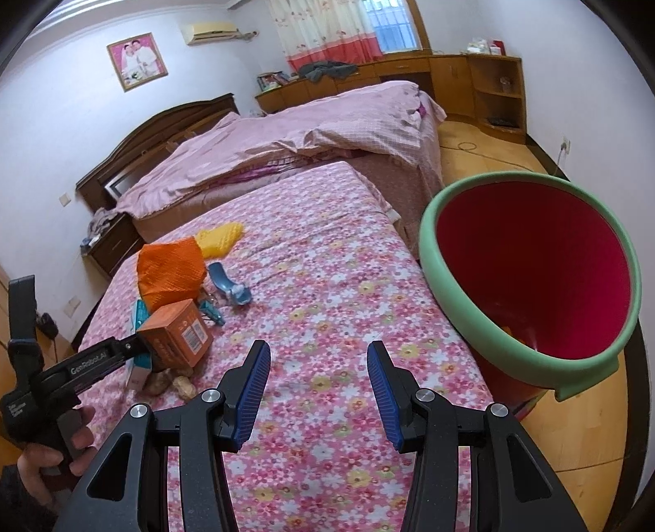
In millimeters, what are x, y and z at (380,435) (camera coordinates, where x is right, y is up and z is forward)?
(31, -95, 119)

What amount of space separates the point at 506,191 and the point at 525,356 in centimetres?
21.8

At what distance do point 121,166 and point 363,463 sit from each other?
241.5 centimetres

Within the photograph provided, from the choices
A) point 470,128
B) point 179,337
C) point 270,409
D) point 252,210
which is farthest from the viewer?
point 470,128

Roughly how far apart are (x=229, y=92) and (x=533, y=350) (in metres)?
3.518

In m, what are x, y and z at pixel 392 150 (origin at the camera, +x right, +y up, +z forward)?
(0.179, 0.317, 0.635)

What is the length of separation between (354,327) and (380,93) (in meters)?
1.592

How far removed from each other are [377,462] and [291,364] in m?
0.093

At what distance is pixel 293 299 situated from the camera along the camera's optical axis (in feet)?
0.731

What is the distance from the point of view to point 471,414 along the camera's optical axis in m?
0.065

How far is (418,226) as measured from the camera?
747 millimetres

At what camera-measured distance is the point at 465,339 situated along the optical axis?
0.503 feet

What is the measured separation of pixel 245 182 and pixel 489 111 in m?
2.393

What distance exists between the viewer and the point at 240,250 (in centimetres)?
31.2

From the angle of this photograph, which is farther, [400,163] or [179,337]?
[400,163]

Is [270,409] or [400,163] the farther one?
[400,163]

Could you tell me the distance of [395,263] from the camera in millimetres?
215

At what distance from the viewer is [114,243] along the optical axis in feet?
4.312

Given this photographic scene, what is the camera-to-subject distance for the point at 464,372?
0.430 feet

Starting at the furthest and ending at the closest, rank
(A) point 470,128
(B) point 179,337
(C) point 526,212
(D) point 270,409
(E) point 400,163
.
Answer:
(A) point 470,128 → (E) point 400,163 → (C) point 526,212 → (B) point 179,337 → (D) point 270,409

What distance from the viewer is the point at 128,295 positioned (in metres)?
0.346

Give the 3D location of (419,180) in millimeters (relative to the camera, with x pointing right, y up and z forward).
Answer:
(261, 246, 670)

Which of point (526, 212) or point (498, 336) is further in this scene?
point (526, 212)
